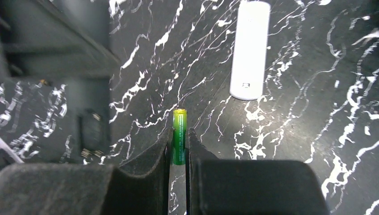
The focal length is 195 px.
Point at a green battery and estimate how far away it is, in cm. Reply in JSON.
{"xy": [180, 133], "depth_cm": 14.3}
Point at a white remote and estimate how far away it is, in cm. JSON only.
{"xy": [250, 49], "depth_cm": 27.4}
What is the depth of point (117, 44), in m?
0.35
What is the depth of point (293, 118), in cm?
26.9
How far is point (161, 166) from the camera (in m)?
0.08
